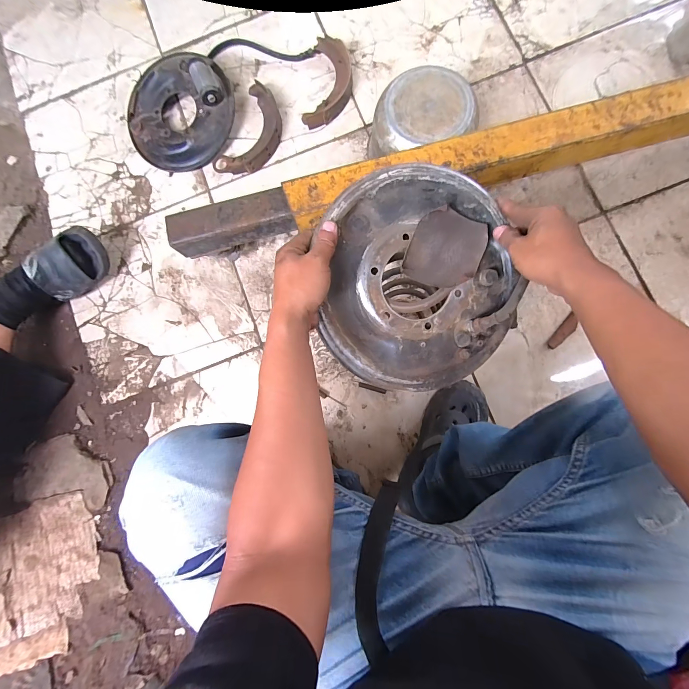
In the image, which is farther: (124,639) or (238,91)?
(238,91)

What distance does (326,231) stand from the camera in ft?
1.177

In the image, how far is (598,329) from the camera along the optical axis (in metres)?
0.283

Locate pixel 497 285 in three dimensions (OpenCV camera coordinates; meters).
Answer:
(0.198, -0.077, 0.422)

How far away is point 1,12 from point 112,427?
111.0 cm

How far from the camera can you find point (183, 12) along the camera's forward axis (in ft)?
2.660

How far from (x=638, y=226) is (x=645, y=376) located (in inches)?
25.98

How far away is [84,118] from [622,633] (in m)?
1.317

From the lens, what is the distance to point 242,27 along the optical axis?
2.613ft

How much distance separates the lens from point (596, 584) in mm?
304

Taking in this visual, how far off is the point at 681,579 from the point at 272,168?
906 mm

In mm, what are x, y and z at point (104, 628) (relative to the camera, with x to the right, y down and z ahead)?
(-484, 573, 655)

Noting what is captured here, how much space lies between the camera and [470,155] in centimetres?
56.1

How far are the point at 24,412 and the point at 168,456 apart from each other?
0.730 meters

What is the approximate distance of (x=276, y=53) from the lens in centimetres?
78.4

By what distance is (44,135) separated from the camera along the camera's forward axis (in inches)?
31.87

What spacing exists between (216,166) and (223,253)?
0.799 ft

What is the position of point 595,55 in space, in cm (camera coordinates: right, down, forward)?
(56.5, -65.0, 72.9)

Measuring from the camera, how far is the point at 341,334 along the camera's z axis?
1.315 ft

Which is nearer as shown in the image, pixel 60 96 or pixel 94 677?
pixel 94 677

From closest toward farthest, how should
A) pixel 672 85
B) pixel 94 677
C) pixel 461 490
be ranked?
pixel 461 490 → pixel 672 85 → pixel 94 677

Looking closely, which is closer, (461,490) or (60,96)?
(461,490)

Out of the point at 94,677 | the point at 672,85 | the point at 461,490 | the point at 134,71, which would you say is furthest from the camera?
the point at 134,71
